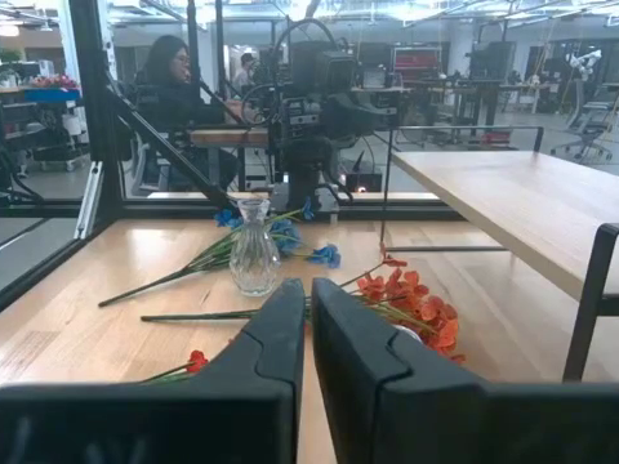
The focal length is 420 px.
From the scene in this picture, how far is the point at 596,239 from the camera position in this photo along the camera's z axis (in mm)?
211

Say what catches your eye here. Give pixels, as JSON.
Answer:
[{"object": "person", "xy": [169, 77]}]

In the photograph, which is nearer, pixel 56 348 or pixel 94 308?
pixel 56 348

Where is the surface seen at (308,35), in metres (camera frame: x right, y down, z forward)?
(-0.002, -0.287, 0.610)

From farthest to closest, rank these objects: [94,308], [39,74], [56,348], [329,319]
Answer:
[39,74] → [94,308] → [56,348] → [329,319]

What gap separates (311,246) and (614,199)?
1.224ft

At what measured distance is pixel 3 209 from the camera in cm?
73.6

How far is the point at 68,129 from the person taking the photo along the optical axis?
394.2 centimetres

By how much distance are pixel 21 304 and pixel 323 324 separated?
0.506 metres

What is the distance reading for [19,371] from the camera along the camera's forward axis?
0.354 m

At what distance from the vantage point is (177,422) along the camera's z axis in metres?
0.033

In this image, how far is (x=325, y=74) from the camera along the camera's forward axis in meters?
0.592

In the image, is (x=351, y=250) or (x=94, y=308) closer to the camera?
(x=94, y=308)

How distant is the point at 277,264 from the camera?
1.631 ft

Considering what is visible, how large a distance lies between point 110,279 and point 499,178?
1.539 ft

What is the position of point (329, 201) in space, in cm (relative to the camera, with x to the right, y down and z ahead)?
(3.4, -5.4, 75.3)

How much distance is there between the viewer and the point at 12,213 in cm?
73.8

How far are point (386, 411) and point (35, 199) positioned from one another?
89.2 centimetres
